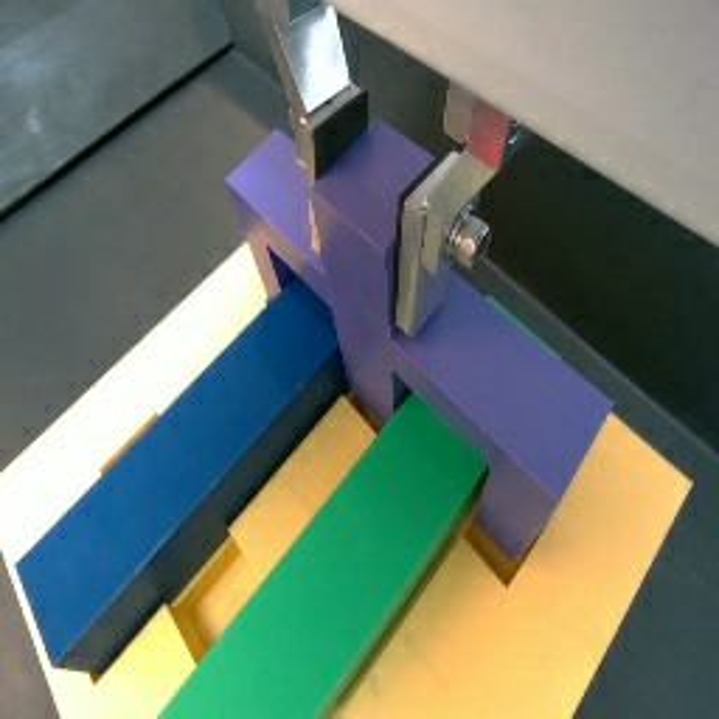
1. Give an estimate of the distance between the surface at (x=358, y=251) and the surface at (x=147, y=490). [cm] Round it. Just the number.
11
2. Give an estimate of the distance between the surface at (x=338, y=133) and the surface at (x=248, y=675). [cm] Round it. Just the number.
13
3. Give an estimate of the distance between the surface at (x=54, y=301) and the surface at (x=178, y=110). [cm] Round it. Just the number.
17
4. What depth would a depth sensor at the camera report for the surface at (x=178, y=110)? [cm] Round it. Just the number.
41
